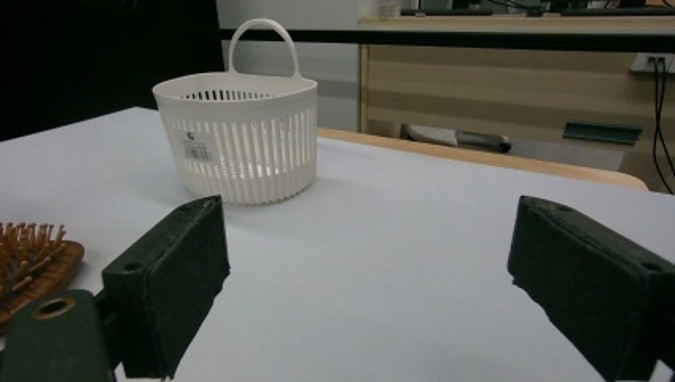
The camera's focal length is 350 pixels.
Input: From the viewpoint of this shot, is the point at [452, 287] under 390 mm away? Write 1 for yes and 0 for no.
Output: 1
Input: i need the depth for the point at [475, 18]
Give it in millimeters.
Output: 1217 mm
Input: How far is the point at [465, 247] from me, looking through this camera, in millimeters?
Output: 264 mm
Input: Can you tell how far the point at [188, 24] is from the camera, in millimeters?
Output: 1440 mm
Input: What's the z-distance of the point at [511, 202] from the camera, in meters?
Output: 0.320 m
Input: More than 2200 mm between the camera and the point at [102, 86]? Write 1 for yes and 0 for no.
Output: 0
